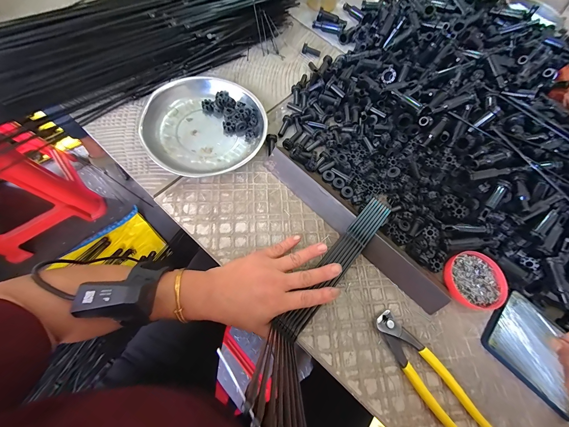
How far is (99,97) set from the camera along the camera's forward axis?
391mm

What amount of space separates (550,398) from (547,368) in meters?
0.034

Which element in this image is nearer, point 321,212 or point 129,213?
point 321,212

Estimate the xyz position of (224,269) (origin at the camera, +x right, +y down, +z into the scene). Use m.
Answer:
(-0.075, 0.069, 0.296)

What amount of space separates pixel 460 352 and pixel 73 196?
1.409 m

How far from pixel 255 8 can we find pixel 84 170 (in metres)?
1.238

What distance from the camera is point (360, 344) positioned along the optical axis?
0.985 ft

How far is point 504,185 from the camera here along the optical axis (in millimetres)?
345

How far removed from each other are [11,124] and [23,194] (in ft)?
1.782

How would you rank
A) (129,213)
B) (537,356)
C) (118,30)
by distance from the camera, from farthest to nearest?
(129,213) > (118,30) > (537,356)

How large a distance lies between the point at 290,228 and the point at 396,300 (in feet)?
0.572

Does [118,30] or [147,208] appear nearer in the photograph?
[118,30]

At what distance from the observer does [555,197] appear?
0.334 meters

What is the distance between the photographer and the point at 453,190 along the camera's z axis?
36.5cm

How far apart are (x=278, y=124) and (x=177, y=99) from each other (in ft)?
0.564

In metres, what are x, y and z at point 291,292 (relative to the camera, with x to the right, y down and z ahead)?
(0.008, 0.093, 0.283)

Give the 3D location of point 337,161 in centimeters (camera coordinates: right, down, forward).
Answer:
(8.5, -8.4, 38.6)

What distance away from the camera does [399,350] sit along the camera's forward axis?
29.9 centimetres

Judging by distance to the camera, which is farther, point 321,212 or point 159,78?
point 159,78

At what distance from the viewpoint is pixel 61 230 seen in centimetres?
103.8

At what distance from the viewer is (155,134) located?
0.367 meters

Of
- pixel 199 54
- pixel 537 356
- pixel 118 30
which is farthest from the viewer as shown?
pixel 199 54

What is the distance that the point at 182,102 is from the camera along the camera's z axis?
1.310ft
